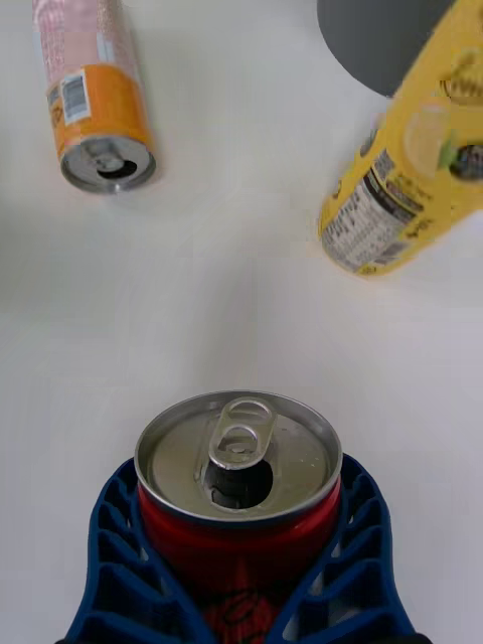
Depth estimate for the gray bin seen at (377,35), please. Answer: about 25.7 centimeters
Depth estimate for the yellow-orange bottle seen at (413,172), please. Answer: about 15.9 centimeters
Depth estimate for the point at (350,110), please. Answer: about 28.4 centimeters
Depth estimate for the point at (368,297), please. Answer: about 25.1 centimeters
Depth estimate for the point at (460,75), please. Answer: about 12.2 centimeters
Depth estimate for the point at (109,85), please. Answer: about 20.5 centimeters
Next, the distance between the yellow-orange bottle seen at (413,172) and the point at (50,568). Answer: about 24.9 centimeters
Tell me the distance from the viewpoint to the point at (50,568). Answer: about 19.5 centimeters
